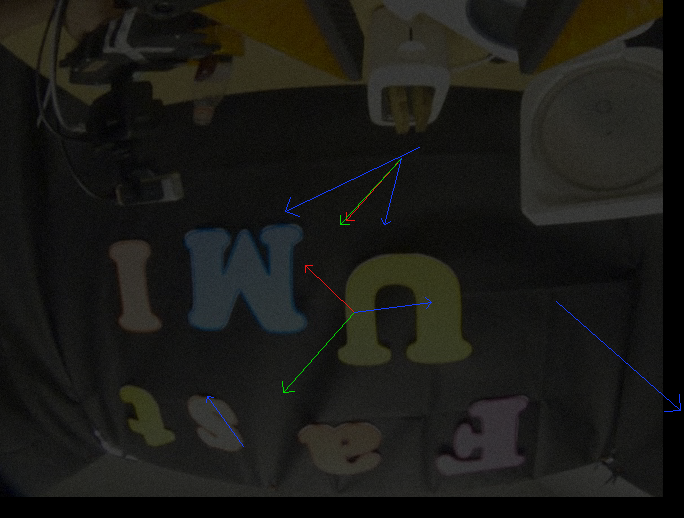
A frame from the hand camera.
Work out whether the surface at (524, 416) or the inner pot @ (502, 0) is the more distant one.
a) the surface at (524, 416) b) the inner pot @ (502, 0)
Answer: a
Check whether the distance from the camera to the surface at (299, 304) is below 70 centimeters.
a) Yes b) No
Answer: b
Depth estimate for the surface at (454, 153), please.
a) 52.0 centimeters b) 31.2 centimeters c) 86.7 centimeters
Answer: c
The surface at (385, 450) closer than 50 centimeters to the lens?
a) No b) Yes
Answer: a
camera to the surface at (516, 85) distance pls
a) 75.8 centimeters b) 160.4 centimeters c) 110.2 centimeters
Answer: a
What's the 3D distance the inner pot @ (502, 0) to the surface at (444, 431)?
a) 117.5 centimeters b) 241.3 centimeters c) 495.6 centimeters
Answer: a
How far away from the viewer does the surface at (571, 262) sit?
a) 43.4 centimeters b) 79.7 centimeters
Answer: b
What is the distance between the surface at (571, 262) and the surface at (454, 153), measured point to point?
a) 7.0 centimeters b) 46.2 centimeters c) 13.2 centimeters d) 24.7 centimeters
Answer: b
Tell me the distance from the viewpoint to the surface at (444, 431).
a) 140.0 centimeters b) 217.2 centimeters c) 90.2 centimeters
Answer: c
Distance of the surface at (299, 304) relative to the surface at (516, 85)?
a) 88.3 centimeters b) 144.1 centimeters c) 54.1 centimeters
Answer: a
